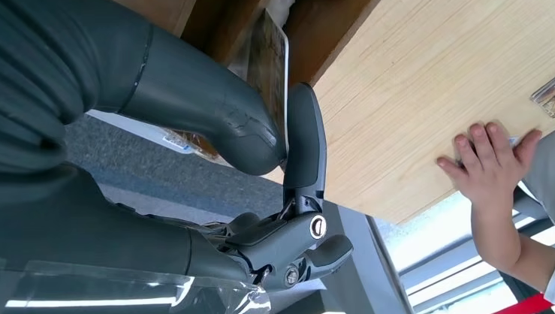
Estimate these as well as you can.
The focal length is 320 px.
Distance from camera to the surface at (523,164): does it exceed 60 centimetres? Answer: no
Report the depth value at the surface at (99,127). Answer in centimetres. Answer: Depth: 121.8 centimetres.
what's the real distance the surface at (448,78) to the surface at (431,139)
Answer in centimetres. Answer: ~9.9 centimetres
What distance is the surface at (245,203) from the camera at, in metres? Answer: Approximately 1.756 metres.
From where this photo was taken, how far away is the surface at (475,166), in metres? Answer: 0.451 metres, roughly.
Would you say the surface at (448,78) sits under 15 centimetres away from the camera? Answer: no
